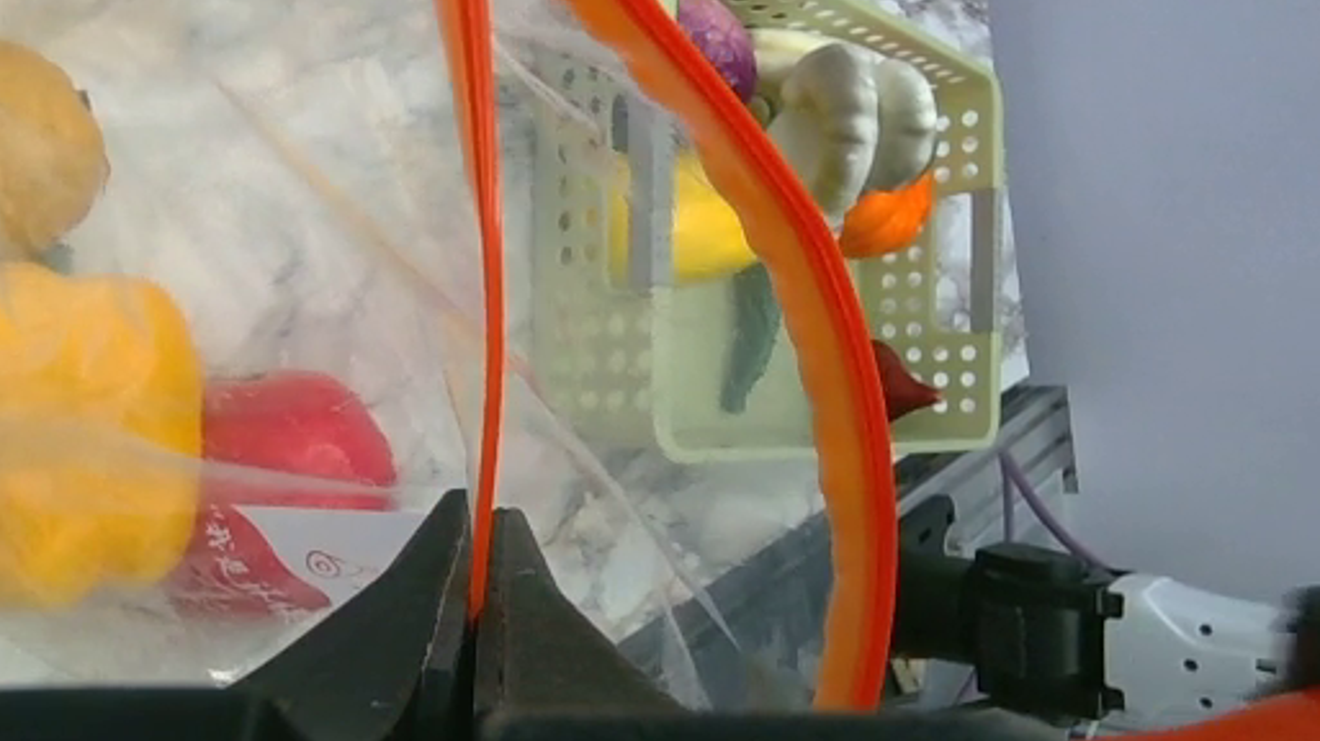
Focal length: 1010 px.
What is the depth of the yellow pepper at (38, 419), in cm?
23.8
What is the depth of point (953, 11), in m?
0.700
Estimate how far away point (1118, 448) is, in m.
0.793
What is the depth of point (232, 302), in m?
0.339
